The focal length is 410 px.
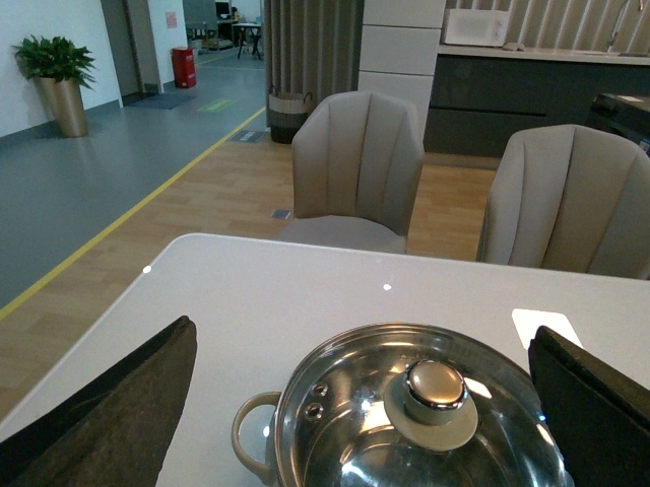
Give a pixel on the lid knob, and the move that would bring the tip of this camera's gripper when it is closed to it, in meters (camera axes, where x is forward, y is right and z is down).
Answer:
[436, 390], offset (0.183, 0.070, 0.078)

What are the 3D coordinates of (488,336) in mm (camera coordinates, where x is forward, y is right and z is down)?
(618, 250, 133)

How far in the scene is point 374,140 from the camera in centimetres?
137.1

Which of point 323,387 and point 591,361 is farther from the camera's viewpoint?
point 323,387

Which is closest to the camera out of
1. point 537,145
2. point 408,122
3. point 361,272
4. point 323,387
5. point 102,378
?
point 102,378

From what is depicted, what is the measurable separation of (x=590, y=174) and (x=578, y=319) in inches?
23.52

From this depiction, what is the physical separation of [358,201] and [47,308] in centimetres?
144.2

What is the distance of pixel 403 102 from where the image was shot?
1.28 meters

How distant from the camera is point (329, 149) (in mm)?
1418

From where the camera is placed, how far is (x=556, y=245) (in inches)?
46.20

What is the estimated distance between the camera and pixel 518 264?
1.20 metres

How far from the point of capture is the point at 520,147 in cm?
107.8

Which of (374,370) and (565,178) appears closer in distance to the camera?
(374,370)

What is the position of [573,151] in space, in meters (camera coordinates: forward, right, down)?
(1.072, 0.664, -0.261)

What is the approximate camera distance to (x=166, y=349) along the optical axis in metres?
0.09

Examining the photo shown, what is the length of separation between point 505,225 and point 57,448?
119.9cm

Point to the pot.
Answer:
(306, 427)

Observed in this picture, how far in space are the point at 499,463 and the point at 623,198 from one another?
999mm

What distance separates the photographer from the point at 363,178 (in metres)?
1.45
